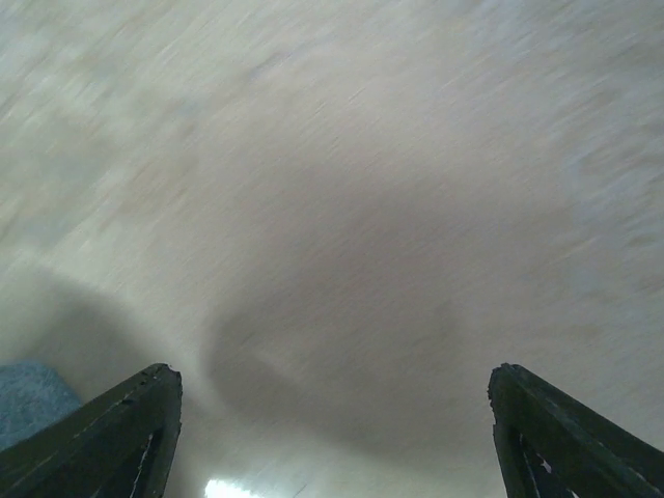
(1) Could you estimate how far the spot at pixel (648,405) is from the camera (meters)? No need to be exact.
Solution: 0.11 m
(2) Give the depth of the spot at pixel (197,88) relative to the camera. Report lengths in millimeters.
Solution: 111 mm
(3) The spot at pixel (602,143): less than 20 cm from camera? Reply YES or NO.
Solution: YES
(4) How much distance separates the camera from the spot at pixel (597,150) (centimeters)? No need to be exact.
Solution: 11 cm
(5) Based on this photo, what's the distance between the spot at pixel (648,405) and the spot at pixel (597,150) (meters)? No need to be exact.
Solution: 0.07 m
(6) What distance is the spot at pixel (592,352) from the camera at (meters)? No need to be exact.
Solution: 0.11 m
